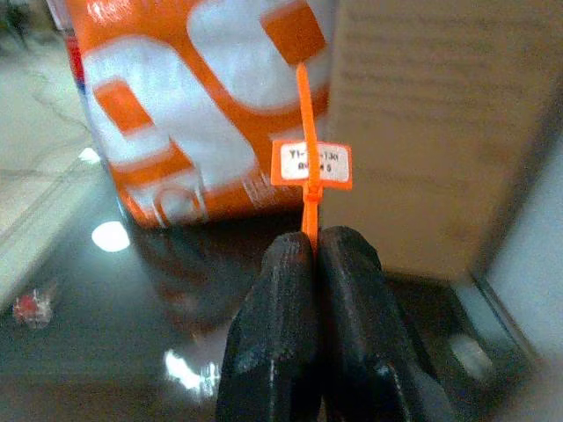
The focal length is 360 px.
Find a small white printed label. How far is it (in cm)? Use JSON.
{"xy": [332, 156], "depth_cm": 12.6}
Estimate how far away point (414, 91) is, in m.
0.27
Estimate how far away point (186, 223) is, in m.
0.44
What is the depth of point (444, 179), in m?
0.30
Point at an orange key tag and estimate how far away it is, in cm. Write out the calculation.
Position in the image: (311, 164)
Opposite edges: (271, 177), (334, 143)
Size in the image = √((334 − 271)² + (177 − 143)²) = 72 px
Real size ≈ 2.6 cm
Distance = focal length × real size ÷ size in the image = 360 × 2.6 ÷ 72 = 13.0 cm
